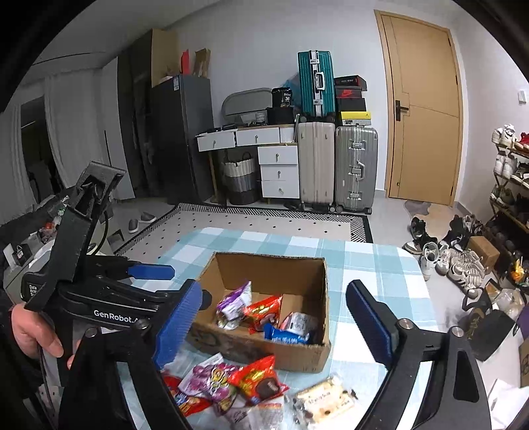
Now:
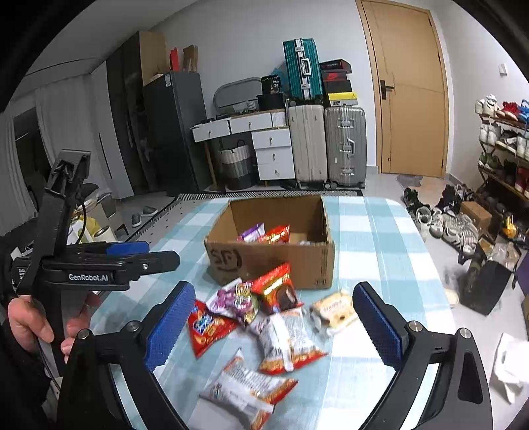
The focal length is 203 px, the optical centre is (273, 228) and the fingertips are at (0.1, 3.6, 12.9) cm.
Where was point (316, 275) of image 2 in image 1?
[305, 364]
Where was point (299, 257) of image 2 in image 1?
[287, 352]
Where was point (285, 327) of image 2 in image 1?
[262, 425]
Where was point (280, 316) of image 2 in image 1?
[258, 411]
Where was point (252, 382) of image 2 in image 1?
out of view
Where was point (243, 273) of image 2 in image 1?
[223, 350]
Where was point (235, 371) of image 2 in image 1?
out of view
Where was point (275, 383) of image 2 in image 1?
out of view
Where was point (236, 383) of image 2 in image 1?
out of view
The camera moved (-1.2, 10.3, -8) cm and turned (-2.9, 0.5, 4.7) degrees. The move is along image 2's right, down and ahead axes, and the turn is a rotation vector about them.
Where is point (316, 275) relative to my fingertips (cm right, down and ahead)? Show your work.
Same point in image 1: (305, 364)
Lens distortion: too large to triangulate
Depth by eye ≈ 33.8 cm
Right of the camera ≈ 7.3 cm
Down from the camera ≈ 8.1 cm
From the fingertips = (right, down, depth) - fingertips = (7.3, 8.1, 33.8) - (0.1, 3.6, 12.9) = (7.2, 4.5, 20.9) cm
Would closing now pinch that exact spot? no
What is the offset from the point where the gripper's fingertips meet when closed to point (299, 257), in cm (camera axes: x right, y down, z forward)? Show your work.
Same point in image 1: (287, 352)
Lens distortion: too large to triangulate
Depth by eye ≈ 31.9 cm
Right of the camera = (x - centre x) * depth / focal length = (299 - 273) * 31.9 / 203 = 4.1 cm
Down from the camera = (y - centre y) * depth / focal length = (257 - 228) * 31.9 / 203 = 4.6 cm
From the fingertips = (right, down, depth) - fingertips = (4.1, 4.6, 31.9) - (0.1, 3.6, 12.9) = (4.0, 1.0, 19.0) cm
Would closing now pinch that exact spot? no
